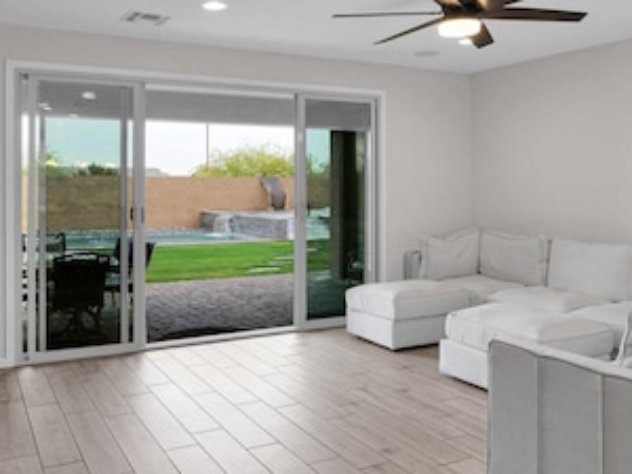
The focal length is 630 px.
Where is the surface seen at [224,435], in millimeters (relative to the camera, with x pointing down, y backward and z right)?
(1124, -3720, -535)

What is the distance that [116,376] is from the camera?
479cm

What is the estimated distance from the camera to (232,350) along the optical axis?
551cm

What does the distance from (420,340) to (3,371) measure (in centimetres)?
342

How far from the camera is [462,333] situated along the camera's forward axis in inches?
184

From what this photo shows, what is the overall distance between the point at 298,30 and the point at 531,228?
10.8ft

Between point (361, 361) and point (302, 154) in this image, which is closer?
point (361, 361)

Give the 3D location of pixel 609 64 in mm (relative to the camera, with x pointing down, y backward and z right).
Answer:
(-1593, -5782, 2672)

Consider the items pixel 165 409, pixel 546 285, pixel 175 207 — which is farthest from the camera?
pixel 175 207

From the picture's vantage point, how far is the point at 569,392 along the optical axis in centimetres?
265

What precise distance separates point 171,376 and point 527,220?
13.1 ft

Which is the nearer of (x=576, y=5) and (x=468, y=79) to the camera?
(x=576, y=5)

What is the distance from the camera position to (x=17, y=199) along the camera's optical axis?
4902 mm

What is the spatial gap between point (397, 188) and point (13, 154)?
12.4ft

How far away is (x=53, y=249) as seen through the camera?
201 inches

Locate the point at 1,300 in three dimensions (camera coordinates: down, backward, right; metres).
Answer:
(0.48, -4.91, -2.47)

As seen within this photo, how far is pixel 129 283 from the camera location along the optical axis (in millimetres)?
5407

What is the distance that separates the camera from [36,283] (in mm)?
5042

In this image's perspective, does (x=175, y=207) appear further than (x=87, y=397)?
Yes

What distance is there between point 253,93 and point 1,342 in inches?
124

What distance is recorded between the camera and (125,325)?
544cm

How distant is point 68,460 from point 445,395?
244 centimetres

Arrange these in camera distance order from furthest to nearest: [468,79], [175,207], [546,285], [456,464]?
1. [175,207]
2. [468,79]
3. [546,285]
4. [456,464]
